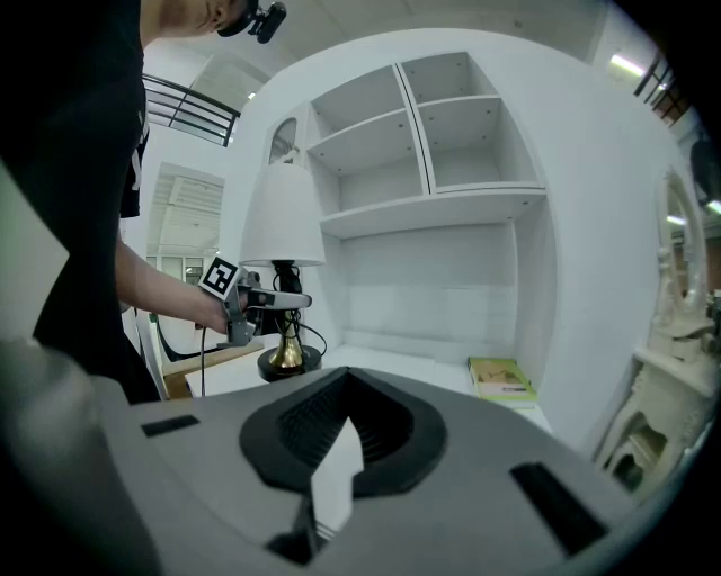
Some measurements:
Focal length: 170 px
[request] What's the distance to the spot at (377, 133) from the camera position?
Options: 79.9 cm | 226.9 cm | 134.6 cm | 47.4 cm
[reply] 47.4 cm
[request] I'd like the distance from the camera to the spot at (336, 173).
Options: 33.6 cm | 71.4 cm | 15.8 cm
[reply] 71.4 cm
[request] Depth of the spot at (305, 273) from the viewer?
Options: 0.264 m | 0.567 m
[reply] 0.567 m
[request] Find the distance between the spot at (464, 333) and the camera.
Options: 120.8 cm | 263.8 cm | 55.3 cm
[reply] 55.3 cm
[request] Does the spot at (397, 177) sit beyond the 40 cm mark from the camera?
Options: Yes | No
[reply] Yes
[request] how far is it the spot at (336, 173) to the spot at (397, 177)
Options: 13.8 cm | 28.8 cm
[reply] 28.8 cm
